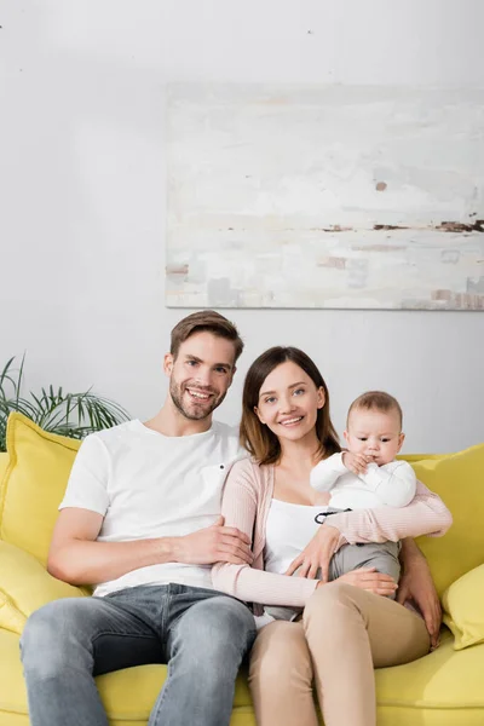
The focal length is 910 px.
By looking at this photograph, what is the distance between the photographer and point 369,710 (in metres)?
1.63

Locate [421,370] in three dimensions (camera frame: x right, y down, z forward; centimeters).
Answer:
(68, 3, 345)

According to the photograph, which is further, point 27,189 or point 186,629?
point 27,189

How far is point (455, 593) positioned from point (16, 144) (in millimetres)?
2357

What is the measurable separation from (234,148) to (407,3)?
85 cm

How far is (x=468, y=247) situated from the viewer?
3.43 m

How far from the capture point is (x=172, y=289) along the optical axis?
11.3 ft

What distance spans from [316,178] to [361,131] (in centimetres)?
24

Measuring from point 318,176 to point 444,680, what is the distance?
2.10 meters

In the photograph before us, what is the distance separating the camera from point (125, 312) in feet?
11.4

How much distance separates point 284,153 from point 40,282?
105 cm

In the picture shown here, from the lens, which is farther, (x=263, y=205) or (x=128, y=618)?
(x=263, y=205)

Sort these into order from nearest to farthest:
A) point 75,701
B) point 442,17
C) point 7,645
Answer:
point 75,701 < point 7,645 < point 442,17

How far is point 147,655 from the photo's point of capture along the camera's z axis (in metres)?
1.91

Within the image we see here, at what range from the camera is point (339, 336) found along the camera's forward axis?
11.3 feet

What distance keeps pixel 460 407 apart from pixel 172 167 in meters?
1.42

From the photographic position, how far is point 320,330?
3.45 meters

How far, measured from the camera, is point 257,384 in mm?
2230

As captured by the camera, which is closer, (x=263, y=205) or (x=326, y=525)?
(x=326, y=525)

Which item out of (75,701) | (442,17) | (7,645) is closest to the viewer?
(75,701)

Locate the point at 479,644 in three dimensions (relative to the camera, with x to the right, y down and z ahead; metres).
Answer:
(0.50, 0.59, 1.92)

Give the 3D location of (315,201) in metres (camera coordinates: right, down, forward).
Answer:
(0.27, -0.61, 3.42)

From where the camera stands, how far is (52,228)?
11.3 feet
